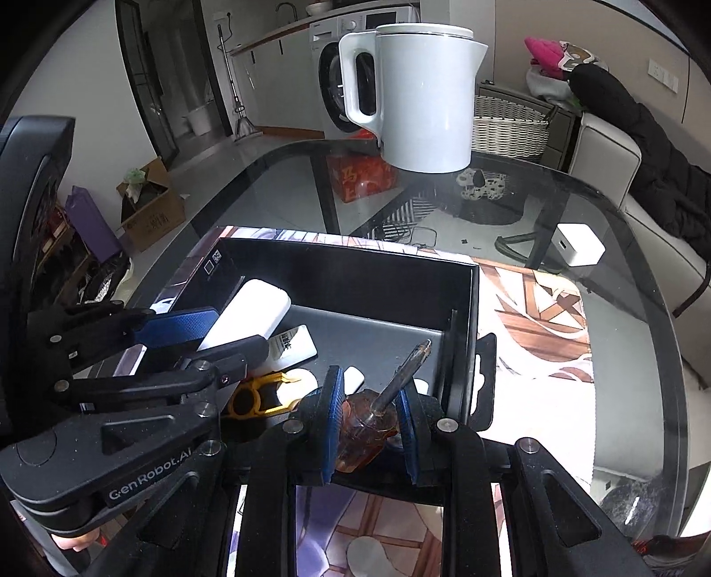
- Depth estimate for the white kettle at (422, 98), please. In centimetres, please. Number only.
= 26.7
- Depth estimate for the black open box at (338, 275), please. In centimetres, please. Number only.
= 17.6
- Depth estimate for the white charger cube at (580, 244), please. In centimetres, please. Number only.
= 22.0
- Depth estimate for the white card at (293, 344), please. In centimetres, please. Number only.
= 18.0
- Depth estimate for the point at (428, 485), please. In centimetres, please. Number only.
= 6.6
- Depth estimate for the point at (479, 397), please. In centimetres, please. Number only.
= 11.4
